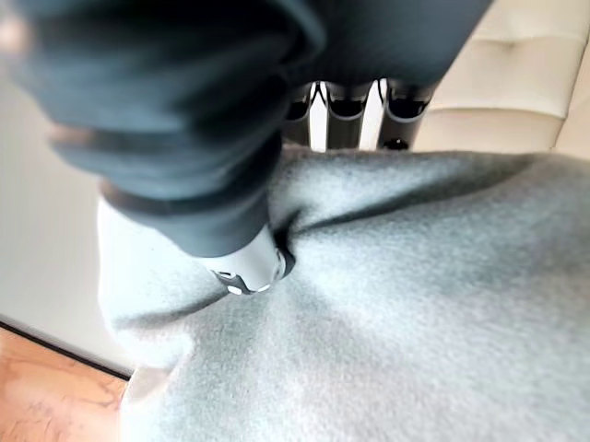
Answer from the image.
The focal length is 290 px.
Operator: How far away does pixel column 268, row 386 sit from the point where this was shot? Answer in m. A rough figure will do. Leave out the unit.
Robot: 0.10
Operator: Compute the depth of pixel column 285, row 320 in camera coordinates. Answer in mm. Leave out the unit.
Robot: 110
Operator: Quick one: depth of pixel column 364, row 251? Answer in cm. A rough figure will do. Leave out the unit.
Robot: 10
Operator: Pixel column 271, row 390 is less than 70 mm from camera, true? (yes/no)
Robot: no
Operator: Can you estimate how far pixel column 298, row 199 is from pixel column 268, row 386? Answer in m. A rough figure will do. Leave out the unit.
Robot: 0.07
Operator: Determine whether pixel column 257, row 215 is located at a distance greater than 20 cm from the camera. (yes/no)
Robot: no
